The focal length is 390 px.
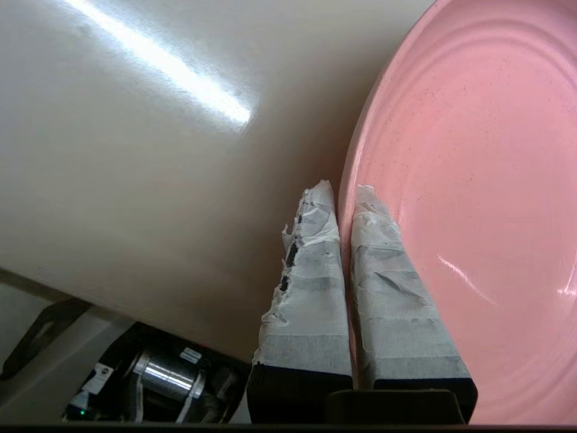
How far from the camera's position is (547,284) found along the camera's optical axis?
0.182 m

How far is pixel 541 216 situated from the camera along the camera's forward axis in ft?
0.580

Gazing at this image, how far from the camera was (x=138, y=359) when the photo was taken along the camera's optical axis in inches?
31.66

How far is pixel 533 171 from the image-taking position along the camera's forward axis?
0.566 ft

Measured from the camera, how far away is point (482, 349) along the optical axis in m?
0.172

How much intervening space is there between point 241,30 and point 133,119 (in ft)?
0.185

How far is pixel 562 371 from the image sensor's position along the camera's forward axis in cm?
17.6

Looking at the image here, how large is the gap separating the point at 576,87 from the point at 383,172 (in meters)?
0.101

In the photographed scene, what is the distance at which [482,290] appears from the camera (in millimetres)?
173

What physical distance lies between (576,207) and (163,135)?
0.190 metres

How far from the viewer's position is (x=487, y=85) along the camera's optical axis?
158 millimetres

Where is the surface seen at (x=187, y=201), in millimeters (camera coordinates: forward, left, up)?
(159, 40, 6)

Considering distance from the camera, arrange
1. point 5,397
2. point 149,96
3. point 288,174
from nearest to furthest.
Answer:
point 149,96, point 288,174, point 5,397

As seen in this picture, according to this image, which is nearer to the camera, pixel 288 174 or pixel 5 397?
pixel 288 174

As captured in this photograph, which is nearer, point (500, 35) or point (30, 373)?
point (500, 35)

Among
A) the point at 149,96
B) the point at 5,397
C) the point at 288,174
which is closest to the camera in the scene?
the point at 149,96

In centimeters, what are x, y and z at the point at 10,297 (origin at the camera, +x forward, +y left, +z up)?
(88.5, 61.0, -18.0)

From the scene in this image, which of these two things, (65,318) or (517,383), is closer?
(517,383)

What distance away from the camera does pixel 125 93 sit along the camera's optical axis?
0.144 meters

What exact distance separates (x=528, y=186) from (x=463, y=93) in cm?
5.6

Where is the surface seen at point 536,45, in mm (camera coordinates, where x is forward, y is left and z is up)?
(156, -102, 71)

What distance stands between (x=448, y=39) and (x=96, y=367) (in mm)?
849

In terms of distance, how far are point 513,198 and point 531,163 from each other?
18mm
